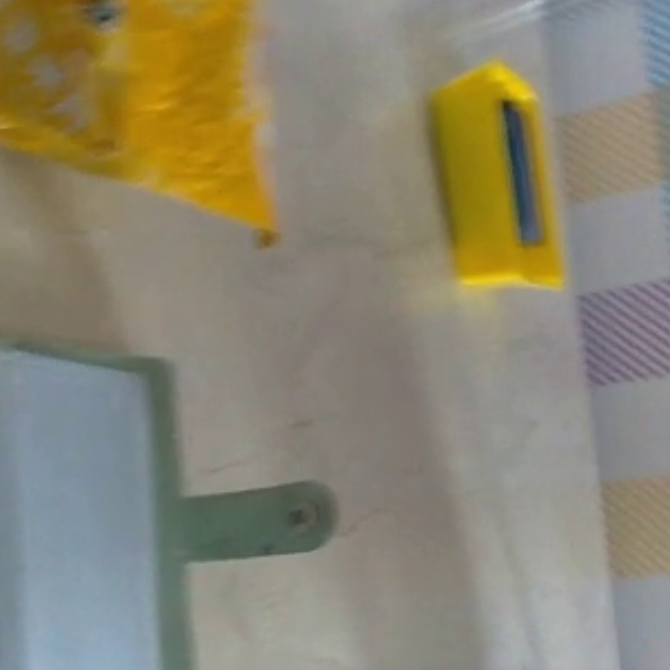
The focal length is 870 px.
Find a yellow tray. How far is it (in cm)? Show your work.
Location: (464, 178)
Edge pixels: (479, 66), (511, 284)
Size in the image = √((511 − 479)² + (284 − 66)²) = 220 px
True size ≈ 12.4 cm
Depth = focal length × true size ÷ size in the image = 870 × 12.4 ÷ 220 = 49.0 cm
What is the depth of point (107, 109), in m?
0.18
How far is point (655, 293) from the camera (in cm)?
78.6
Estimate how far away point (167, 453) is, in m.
0.26
